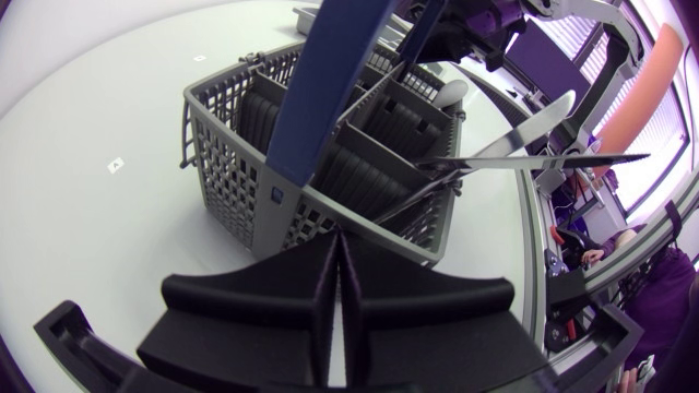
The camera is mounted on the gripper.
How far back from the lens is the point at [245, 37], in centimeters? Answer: 40.9 cm.
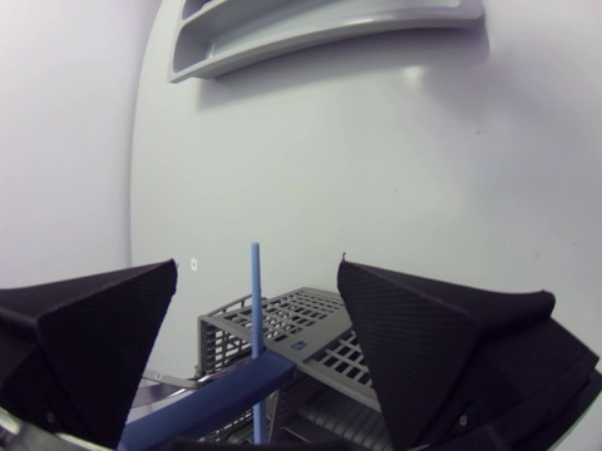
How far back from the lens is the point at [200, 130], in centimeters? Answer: 35.8 cm.
